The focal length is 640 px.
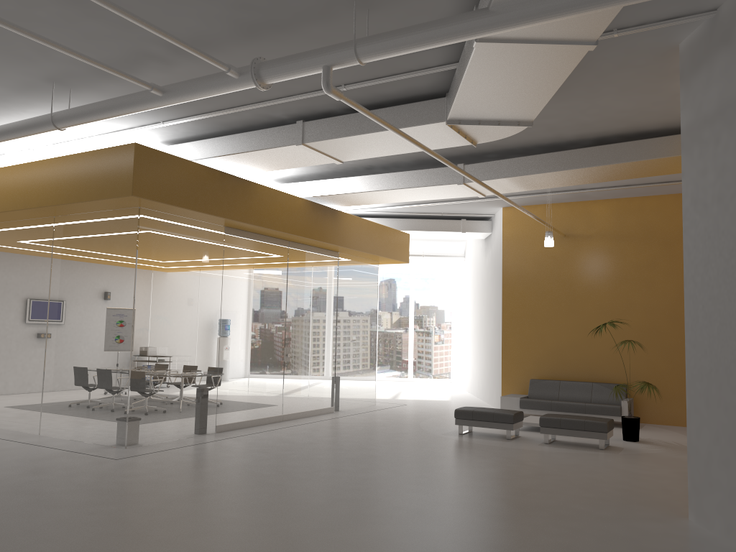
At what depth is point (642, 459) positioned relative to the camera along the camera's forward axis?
867 centimetres

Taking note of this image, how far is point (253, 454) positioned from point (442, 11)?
229 inches

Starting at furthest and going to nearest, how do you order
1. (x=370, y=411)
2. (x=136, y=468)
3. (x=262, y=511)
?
(x=370, y=411) > (x=136, y=468) > (x=262, y=511)

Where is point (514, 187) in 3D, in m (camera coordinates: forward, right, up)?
(10.30, 2.37, 1.43)

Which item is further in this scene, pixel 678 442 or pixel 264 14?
pixel 678 442

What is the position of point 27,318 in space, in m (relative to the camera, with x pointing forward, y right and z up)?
(9.85, -5.26, -0.66)

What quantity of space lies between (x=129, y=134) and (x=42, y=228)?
6.67 ft

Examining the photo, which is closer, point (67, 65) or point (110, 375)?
point (67, 65)

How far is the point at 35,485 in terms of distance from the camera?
254 inches

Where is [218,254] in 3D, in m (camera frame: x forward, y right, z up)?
(10.15, -2.39, 0.35)

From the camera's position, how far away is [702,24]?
5787 millimetres

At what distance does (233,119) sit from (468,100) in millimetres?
3544

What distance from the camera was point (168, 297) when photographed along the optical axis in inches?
364

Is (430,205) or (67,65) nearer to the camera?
(67,65)

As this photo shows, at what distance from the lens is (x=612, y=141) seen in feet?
30.6

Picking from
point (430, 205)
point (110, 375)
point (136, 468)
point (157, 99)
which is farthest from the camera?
point (430, 205)

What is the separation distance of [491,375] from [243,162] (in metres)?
8.37

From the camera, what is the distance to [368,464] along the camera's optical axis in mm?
7889

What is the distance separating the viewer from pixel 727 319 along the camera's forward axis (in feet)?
17.3

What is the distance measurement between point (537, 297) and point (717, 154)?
838cm

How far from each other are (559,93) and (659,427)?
7.40 m

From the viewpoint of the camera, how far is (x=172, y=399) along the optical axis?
9.25 m

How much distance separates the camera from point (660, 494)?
22.0 ft
